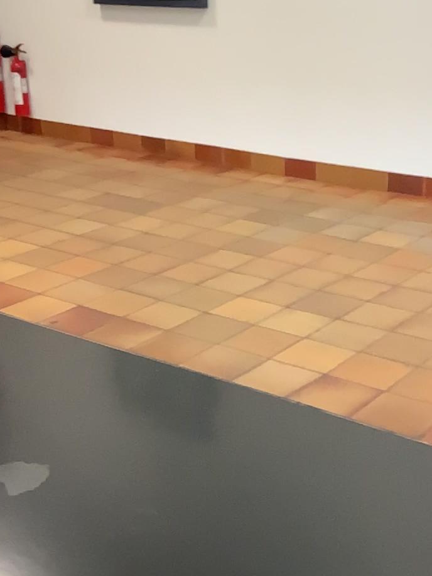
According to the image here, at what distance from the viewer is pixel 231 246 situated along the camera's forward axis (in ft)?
16.4

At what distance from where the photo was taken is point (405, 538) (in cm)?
259

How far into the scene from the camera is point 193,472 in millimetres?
2938

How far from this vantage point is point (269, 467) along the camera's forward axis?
296 centimetres

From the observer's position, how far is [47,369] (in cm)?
366

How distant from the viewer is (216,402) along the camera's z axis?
3.38 metres

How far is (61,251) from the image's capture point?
4.96 m

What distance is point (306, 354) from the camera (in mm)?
3733

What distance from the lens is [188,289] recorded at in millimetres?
4439
